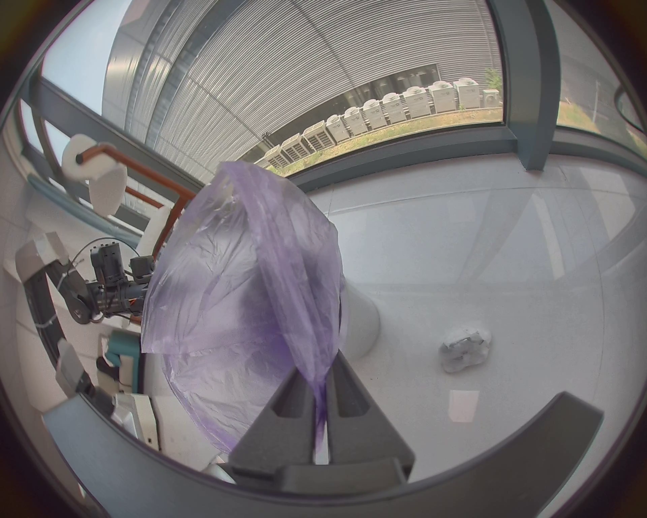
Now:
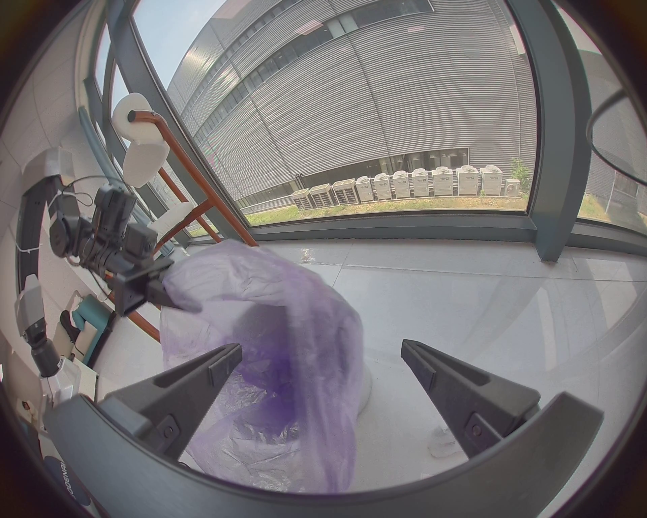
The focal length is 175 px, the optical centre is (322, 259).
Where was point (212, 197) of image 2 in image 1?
[184, 192]
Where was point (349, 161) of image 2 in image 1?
[312, 104]
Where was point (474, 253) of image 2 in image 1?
[465, 171]
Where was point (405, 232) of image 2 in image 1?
[389, 163]
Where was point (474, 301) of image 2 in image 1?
[471, 221]
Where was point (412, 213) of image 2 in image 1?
[392, 142]
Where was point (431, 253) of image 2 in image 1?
[420, 179]
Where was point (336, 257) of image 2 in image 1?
[327, 205]
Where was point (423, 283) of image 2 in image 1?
[418, 211]
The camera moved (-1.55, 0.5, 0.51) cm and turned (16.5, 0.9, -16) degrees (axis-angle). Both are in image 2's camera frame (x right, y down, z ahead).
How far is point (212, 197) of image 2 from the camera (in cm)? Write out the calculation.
In image 1: (184, 192)
Lens distortion: too large to triangulate
Depth by eye: about 43.3 cm
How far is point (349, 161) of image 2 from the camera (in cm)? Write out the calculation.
In image 1: (312, 104)
Lens distortion: too large to triangulate
Depth by eye: about 55.7 cm
